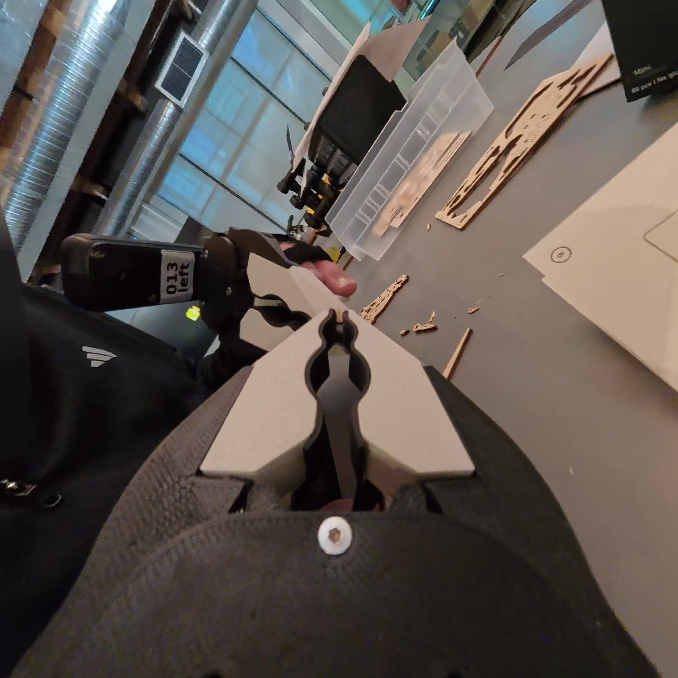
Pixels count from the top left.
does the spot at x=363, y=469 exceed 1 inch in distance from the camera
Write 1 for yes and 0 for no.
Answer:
1
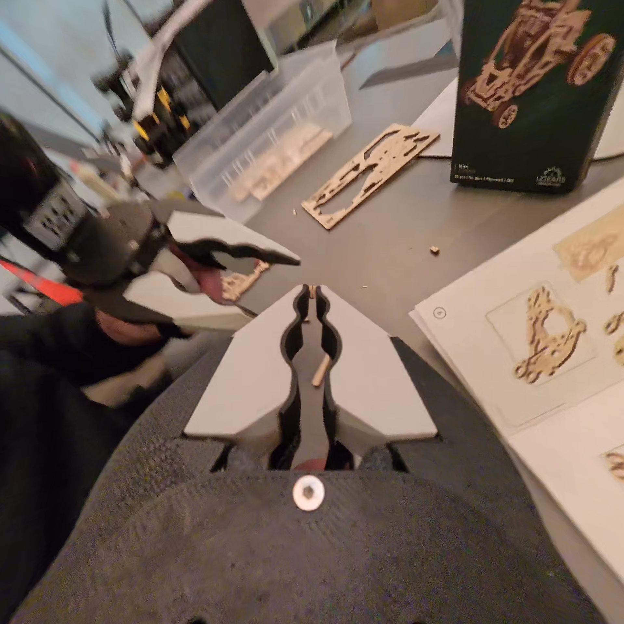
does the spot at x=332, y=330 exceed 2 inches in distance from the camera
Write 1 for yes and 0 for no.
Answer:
1
